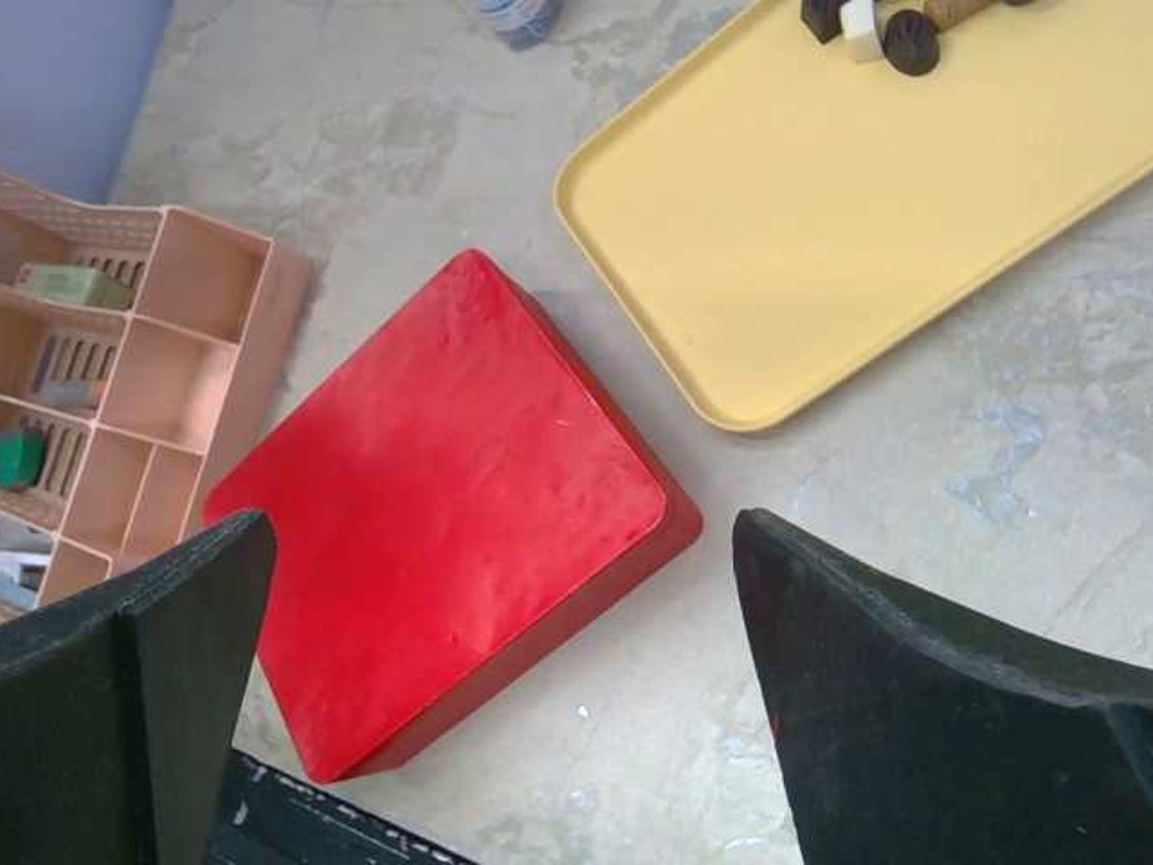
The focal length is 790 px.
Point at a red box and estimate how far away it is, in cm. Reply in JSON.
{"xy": [476, 505], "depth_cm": 40.5}
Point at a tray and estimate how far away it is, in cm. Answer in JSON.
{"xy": [811, 190], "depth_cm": 42.8}
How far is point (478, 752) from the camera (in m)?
0.448
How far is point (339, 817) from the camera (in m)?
0.477
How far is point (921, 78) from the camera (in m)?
0.414
